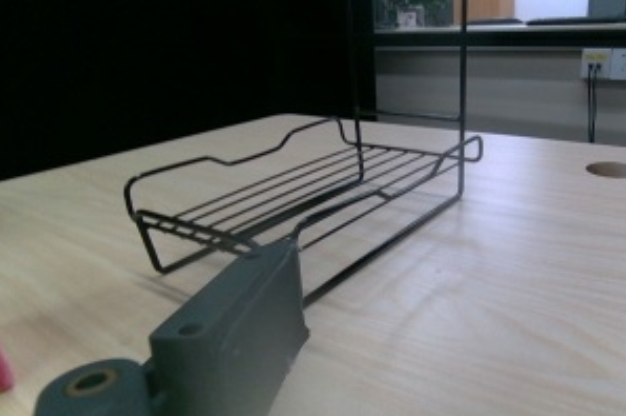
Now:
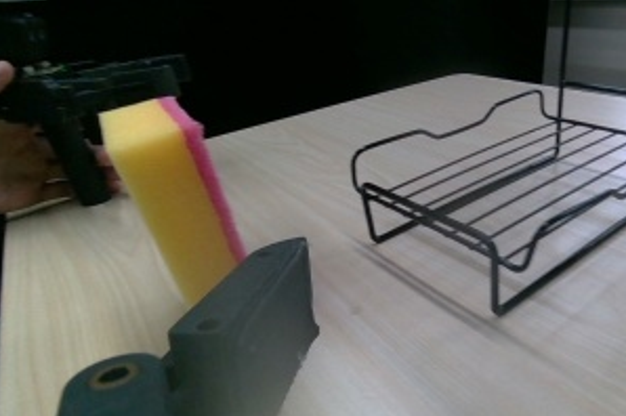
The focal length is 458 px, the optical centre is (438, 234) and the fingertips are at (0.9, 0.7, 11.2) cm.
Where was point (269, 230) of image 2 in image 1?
[31, 277]
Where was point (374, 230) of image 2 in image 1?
[159, 261]
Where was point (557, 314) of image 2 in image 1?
[339, 311]
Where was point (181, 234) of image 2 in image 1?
out of view
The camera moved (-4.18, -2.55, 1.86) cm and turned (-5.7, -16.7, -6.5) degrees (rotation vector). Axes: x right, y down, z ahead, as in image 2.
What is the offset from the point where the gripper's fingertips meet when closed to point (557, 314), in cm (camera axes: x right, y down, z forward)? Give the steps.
Same point in image 1: (339, 311)
Lens distortion: small
Corrected for the turn = (339, 311) rotated by (5.7, 16.7, 6.5) degrees = (469, 260)
Disparity in x = 469 - 557 = -88 px
Pixels from centre = 469 - 438 = 31 px
Depth = (focal length · move right - pixels from centre · move ahead) / disparity = (458 · (-4.18) - 31 · 1.86) / (-88) = (-1914.44 - 57.66) / (-88) = -1972.1 / (-88) = 22.4 cm
Right of the camera = (x - centre x) · depth / focal length = (557 - 438) · 22.4 / 458 = 5.8 cm
Down from the camera = (y - centre y) · depth / focal length = (314 - 234) · 22.4 / 458 = 3.9 cm
Offset = (right, down, depth) - fingertips = (5.8, 3.9, 22.4) - (0.9, 0.7, 11.2) = (4.9, 3.2, 11.2) cm
Between the fingers? no
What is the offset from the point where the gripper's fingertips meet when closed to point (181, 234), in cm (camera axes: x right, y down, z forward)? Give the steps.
Same point in image 1: out of view, so can't triangulate
Depth by eye ≈ 17.9 cm
Right of the camera = (x - centre x) · depth / focal length = (181 - 438) · 17.9 / 458 = -10.0 cm
Down from the camera = (y - centre y) · depth / focal length = (234 - 234) · 17.9 / 458 = 0.0 cm
Offset = (right, down, depth) - fingertips = (-10.0, 0.0, 17.9) - (0.9, 0.7, 11.2) = (-10.9, -0.7, 6.7) cm
Between the fingers? no
